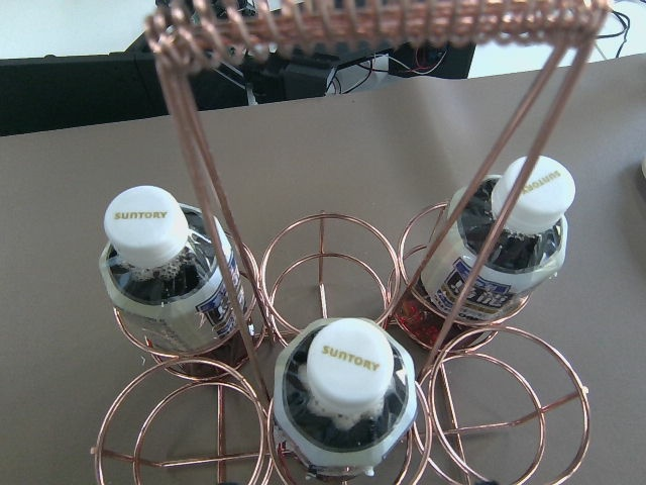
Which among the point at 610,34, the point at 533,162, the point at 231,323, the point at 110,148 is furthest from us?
the point at 610,34

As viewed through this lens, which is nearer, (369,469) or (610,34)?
(369,469)

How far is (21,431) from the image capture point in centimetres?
34.9

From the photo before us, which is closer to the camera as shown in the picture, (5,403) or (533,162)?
(533,162)

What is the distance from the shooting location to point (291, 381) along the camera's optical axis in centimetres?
19.8

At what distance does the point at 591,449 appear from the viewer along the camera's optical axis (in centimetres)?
35.1

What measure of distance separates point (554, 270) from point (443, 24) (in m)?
0.191

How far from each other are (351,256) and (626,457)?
261 mm

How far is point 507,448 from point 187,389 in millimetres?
242

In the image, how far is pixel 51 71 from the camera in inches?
17.93

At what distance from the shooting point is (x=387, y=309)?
339 mm

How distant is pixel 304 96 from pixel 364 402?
425 mm

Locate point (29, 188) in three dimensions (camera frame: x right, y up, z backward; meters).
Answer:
(-0.286, 0.055, -0.455)

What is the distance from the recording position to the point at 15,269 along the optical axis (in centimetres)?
41.4

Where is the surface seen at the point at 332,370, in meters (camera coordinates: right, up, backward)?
(0.003, -0.047, -0.175)

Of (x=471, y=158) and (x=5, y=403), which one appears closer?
(x=5, y=403)

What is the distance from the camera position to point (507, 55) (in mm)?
721

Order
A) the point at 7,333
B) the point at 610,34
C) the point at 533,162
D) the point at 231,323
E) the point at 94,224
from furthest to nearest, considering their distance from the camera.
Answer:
the point at 610,34, the point at 94,224, the point at 7,333, the point at 231,323, the point at 533,162

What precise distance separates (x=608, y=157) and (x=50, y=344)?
0.557m

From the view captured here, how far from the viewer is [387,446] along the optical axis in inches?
7.93

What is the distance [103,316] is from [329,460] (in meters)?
0.274

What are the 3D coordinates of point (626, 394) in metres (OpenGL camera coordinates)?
(0.240, -0.118, -0.370)

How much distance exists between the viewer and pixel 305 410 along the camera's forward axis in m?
0.192
